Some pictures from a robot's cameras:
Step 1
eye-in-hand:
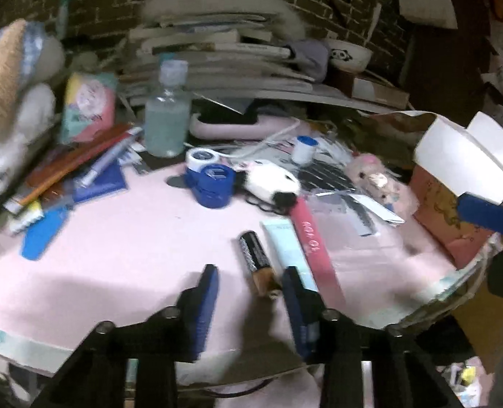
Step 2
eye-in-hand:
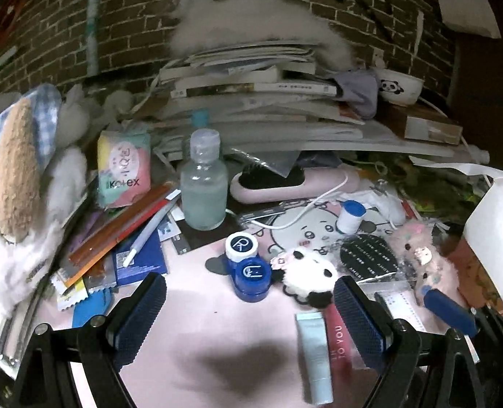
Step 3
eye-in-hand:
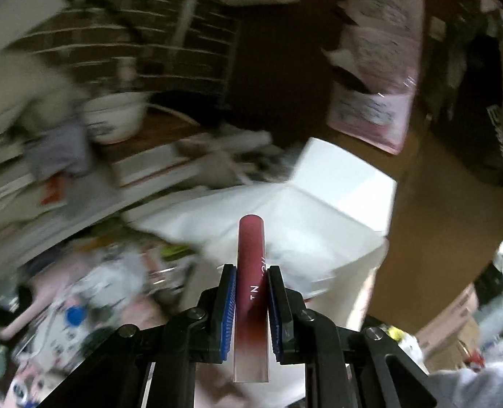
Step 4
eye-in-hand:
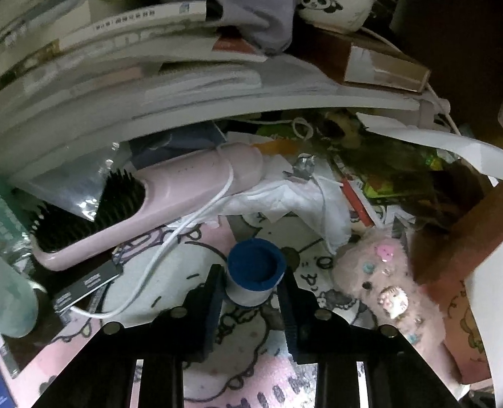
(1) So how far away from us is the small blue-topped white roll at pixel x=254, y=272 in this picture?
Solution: Approx. 10.9 centimetres
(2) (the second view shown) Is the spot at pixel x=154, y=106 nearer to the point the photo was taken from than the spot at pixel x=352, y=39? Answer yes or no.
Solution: Yes
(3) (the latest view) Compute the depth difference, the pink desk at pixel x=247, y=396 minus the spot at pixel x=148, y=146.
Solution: Approx. -6.2 centimetres
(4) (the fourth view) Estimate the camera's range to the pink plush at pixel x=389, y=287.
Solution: Approx. 11.7 centimetres
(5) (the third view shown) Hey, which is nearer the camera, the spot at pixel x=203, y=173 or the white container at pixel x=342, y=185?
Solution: The white container at pixel x=342, y=185
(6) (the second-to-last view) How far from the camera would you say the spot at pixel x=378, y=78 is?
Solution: Approx. 36.5 centimetres
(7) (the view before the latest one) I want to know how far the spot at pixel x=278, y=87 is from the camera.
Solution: Approx. 57.1 centimetres
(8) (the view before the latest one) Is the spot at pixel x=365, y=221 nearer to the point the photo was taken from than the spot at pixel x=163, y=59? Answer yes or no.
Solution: Yes
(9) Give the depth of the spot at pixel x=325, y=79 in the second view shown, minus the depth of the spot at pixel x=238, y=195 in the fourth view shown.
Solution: 15.0 centimetres
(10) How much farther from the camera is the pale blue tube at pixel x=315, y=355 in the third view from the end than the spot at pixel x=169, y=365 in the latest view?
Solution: 8.2 centimetres
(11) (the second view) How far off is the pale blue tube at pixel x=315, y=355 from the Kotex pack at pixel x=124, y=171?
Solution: Approx. 26.8 centimetres
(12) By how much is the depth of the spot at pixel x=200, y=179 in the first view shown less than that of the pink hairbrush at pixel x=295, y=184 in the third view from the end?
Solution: 10.5 centimetres
